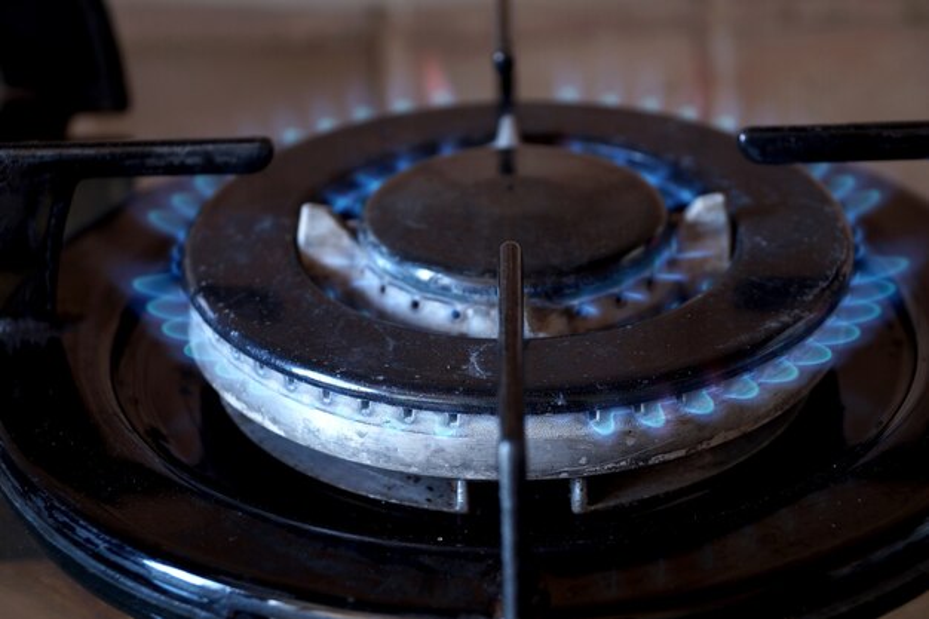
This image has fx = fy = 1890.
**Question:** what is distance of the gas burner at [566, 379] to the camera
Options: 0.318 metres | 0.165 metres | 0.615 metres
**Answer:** 0.318 metres

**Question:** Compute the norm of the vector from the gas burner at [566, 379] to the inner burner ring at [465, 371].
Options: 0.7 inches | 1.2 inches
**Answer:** 0.7 inches

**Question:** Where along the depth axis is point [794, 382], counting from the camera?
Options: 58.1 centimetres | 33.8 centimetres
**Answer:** 33.8 centimetres

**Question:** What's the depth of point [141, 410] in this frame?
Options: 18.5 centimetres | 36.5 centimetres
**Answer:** 36.5 centimetres

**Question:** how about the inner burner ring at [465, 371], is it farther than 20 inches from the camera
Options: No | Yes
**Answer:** No

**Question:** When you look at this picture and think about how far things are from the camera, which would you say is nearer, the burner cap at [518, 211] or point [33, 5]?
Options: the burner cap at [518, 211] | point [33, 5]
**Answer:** the burner cap at [518, 211]

